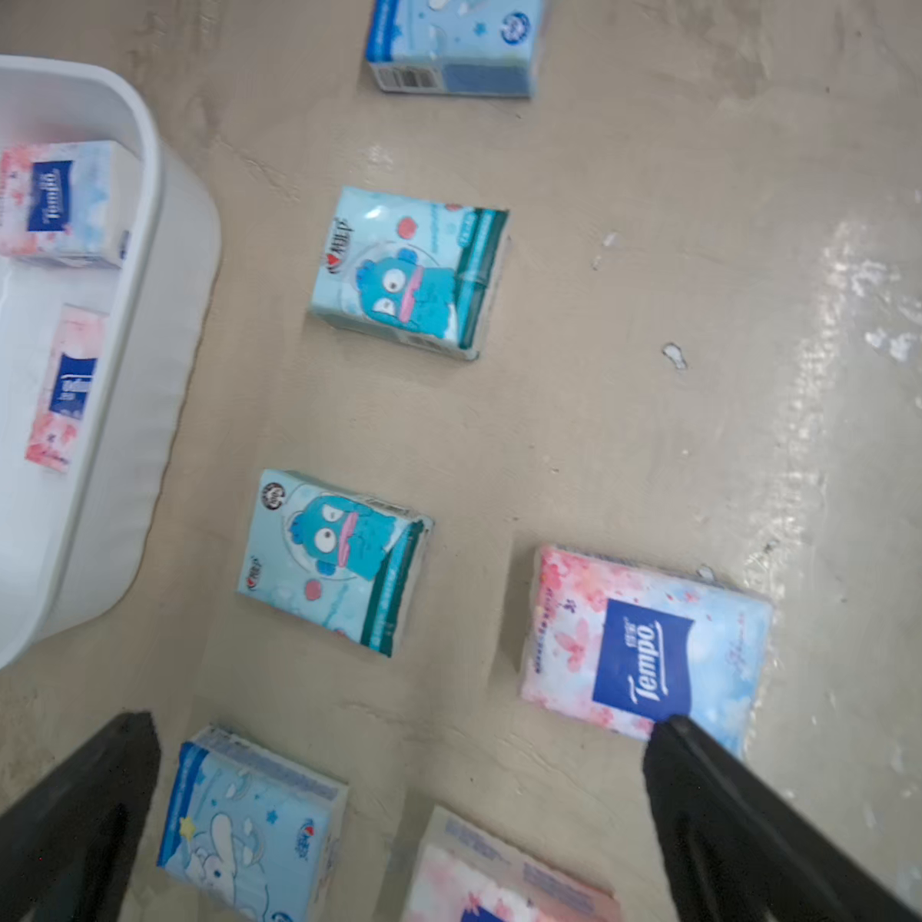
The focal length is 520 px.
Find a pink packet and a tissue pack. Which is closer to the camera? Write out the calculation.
Pink packet: at (84, 328), depth: about 23.4 cm
Tissue pack: at (647, 645), depth: about 17.0 cm
Comparison: 17.0 < 23.4
Answer: tissue pack
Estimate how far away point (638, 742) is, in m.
0.194
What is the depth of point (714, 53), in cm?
20.2
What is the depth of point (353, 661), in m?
0.225
